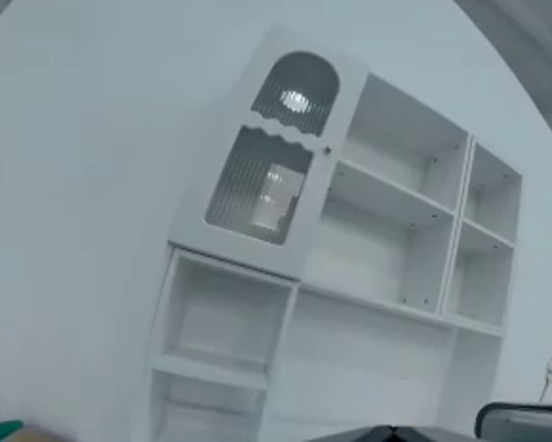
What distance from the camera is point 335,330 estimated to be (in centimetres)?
82.2

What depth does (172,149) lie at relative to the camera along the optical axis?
2.931 feet

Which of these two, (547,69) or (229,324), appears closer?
(229,324)

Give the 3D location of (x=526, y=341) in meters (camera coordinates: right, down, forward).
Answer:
(1.068, 0.504, 0.849)

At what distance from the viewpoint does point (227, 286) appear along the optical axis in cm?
82.8

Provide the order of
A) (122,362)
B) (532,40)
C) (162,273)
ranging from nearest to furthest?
(162,273), (122,362), (532,40)

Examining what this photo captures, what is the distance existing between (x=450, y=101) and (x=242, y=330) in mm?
1184

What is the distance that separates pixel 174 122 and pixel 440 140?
82.7cm

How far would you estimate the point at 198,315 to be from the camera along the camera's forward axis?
31.62 inches

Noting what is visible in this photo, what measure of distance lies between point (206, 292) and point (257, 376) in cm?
30.2

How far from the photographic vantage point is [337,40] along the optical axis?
1041mm

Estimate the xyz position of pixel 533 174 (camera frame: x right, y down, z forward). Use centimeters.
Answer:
(122.2, -30.8, 105.6)

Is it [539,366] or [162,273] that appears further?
[539,366]

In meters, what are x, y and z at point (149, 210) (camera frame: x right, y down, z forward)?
(-0.354, -0.036, 0.848)

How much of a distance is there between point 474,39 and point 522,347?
63.10 inches

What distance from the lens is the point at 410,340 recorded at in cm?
83.0

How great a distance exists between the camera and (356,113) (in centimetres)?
90.8

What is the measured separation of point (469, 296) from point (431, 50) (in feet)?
3.576

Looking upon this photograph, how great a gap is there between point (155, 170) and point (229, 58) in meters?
0.438

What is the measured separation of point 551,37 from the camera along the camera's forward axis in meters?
2.521

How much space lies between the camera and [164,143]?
896 millimetres

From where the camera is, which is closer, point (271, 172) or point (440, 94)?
point (271, 172)

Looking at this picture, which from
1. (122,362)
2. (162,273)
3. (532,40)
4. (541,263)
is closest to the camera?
(162,273)
